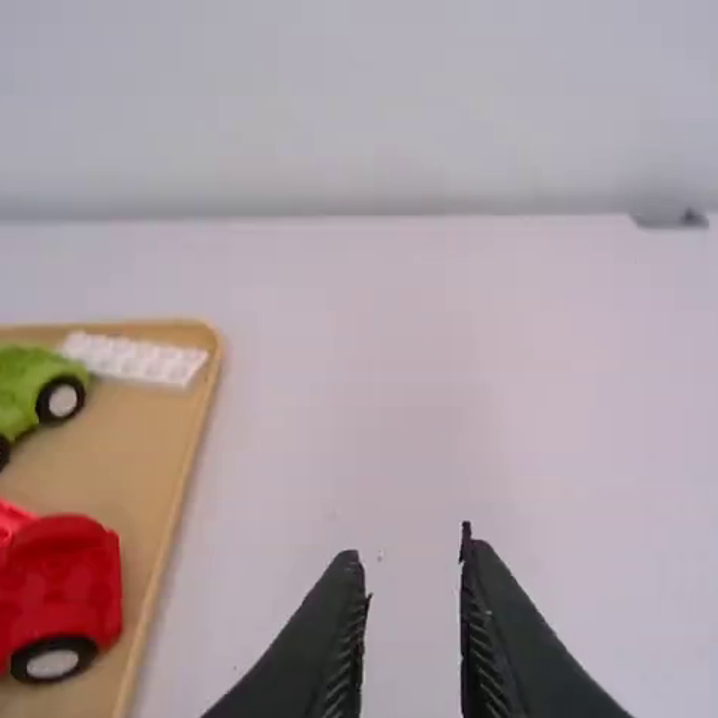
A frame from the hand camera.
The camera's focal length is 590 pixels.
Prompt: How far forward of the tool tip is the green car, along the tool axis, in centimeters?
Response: 20.5 centimetres

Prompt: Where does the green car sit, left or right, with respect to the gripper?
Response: left

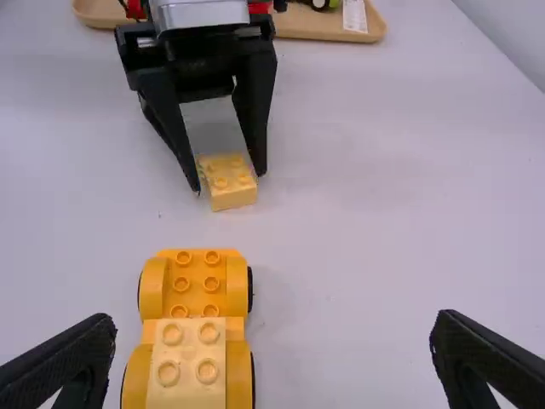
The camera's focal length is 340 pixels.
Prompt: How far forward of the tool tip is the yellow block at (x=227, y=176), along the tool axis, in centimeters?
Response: 15.0 centimetres

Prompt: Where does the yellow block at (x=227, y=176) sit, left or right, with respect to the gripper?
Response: left

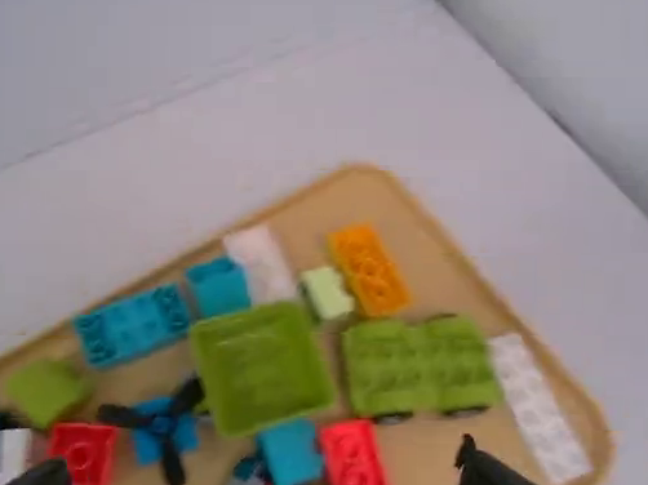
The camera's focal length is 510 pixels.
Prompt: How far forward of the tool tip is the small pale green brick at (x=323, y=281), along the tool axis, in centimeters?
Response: 21.5 centimetres

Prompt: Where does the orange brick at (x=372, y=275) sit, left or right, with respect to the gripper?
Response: right

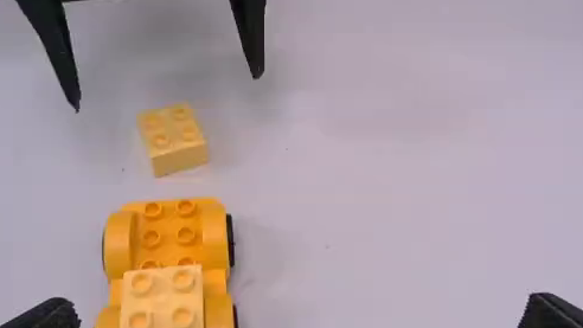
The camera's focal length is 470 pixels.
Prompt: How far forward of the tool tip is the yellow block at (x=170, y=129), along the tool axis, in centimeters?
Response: 17.8 centimetres

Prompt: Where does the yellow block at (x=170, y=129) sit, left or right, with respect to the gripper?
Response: left

